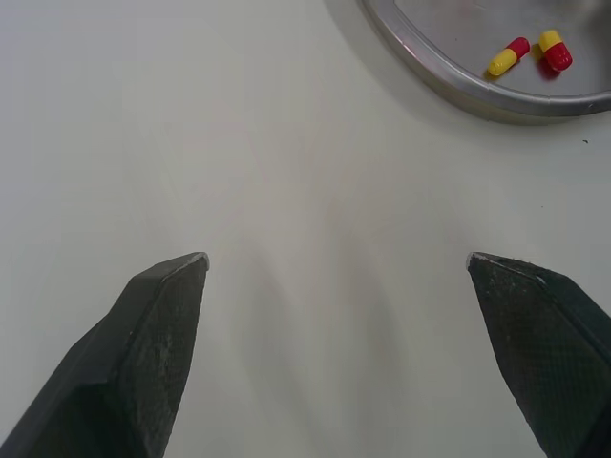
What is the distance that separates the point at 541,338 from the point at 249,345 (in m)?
0.10

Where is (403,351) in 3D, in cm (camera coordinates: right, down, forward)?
(3.4, 4.5, 13.7)

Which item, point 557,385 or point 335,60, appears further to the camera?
point 335,60

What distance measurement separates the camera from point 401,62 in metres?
0.17

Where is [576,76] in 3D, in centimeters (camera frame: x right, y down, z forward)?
(11.3, -6.5, 15.8)

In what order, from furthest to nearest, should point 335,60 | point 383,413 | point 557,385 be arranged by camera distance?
point 335,60 > point 383,413 > point 557,385

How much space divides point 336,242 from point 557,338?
0.09 metres

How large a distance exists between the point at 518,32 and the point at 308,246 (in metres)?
0.14

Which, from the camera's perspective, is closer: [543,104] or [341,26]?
[543,104]

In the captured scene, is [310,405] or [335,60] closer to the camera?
[310,405]

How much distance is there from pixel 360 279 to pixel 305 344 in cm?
3.2

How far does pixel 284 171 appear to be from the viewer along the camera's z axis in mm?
156

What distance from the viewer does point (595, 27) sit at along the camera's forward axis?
6.46 inches

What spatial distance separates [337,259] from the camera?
0.15 meters

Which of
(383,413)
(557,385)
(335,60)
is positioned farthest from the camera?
(335,60)

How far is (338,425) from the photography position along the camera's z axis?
0.13m

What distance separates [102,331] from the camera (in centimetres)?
6.1

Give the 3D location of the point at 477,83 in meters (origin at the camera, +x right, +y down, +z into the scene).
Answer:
(0.062, -0.054, 0.138)

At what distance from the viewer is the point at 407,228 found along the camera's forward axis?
0.485 ft

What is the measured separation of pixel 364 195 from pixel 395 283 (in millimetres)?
37

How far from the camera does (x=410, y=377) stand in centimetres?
13.4

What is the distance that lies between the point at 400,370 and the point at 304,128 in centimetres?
10.3

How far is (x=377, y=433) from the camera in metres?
0.13
